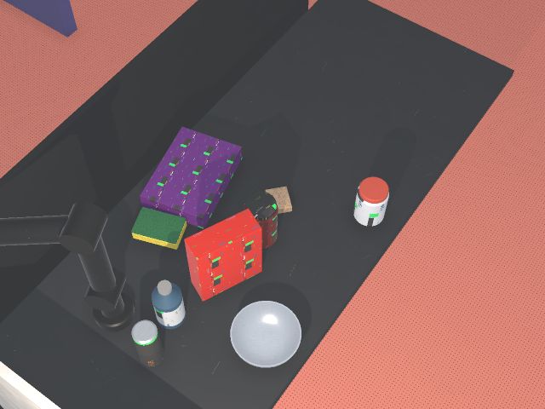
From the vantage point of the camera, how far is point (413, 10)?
3.185 metres

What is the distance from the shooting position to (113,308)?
162.5 centimetres

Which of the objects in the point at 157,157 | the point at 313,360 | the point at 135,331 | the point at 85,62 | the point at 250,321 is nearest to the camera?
the point at 135,331

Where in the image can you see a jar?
(371, 201)

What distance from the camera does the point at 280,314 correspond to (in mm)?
1723

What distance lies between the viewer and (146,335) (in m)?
1.578

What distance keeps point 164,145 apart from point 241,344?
27.99 inches

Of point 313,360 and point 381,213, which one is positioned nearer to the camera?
point 381,213

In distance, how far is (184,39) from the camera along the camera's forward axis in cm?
196.7

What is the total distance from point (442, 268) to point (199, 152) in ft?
3.303

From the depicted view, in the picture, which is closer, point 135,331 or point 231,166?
point 135,331

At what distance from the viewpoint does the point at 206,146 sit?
1949 millimetres

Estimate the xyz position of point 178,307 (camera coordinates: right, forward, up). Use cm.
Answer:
(-20.4, 166.3, -22.3)

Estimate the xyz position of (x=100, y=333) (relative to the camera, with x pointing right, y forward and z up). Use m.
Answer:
(-0.386, 1.723, -0.290)

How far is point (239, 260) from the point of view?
5.601ft

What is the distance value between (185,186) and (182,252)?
0.166m

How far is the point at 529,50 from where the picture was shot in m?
3.068

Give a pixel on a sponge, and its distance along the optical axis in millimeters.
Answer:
(159, 227), 1838 millimeters

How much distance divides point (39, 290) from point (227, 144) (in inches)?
22.82
